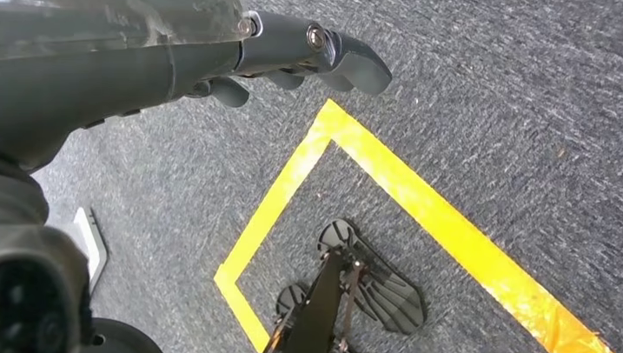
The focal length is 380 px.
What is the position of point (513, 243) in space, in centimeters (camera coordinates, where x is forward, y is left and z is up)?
(41.6, -21.8, -7.3)

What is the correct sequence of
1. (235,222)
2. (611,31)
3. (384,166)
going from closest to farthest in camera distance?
(611,31) → (384,166) → (235,222)

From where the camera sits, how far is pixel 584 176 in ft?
1.25

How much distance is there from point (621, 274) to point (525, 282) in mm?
81

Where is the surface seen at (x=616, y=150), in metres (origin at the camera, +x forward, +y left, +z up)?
(0.367, -0.288, 0.024)

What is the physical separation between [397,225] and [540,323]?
182 millimetres

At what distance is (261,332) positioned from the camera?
641 millimetres

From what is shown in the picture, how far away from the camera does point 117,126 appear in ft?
3.04

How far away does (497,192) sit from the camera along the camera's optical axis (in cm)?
42.4

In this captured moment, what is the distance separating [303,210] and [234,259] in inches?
7.41

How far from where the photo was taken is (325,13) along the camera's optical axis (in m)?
0.55

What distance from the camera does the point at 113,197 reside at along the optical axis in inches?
36.97

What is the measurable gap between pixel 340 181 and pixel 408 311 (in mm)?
193

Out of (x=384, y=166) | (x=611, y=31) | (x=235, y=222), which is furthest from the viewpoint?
(x=235, y=222)

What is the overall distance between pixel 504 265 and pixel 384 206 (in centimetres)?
15.3

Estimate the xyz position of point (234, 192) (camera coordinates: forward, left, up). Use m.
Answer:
(0.675, 0.141, -0.029)

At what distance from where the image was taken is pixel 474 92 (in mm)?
435

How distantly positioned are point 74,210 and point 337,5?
0.98 metres

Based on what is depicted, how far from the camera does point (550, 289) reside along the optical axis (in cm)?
39.7

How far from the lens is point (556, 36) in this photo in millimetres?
391

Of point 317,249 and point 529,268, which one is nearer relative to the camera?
point 529,268

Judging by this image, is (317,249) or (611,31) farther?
(317,249)

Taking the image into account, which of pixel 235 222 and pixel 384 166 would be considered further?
pixel 235 222
